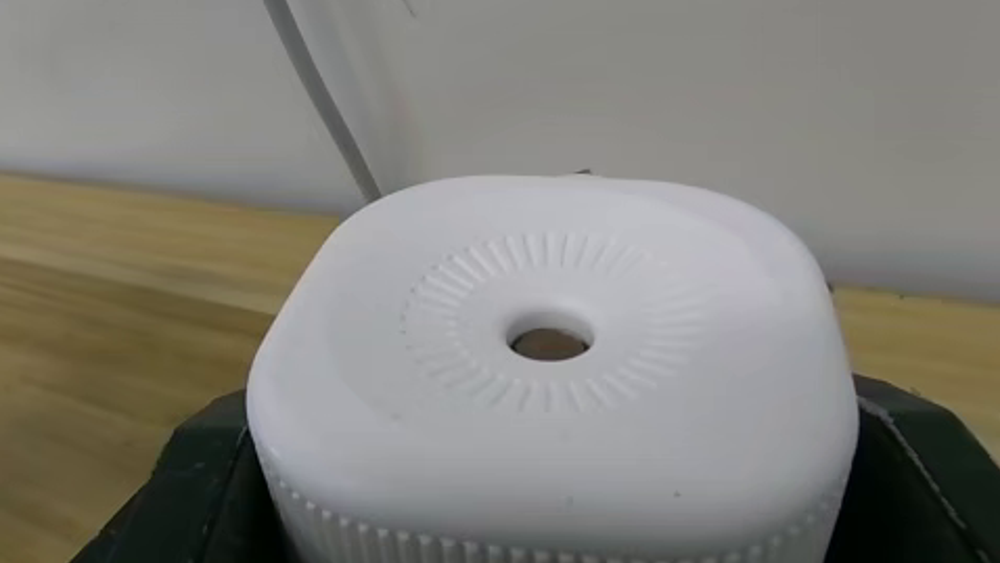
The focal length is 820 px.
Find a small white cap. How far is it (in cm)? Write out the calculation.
Pixel: (559, 557)
Edge pixels: (255, 440), (835, 507)
Size in the image = sqrt((835 - 255)^2 + (507 - 440)^2) = 584 px
Physical size ≈ 4.9 cm
Distance from the camera = focal length * physical size / size in the image = 820 * 4.9 / 584 = 6.9 cm
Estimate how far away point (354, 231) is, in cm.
9.4
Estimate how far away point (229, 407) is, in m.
0.085
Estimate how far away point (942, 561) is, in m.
0.066
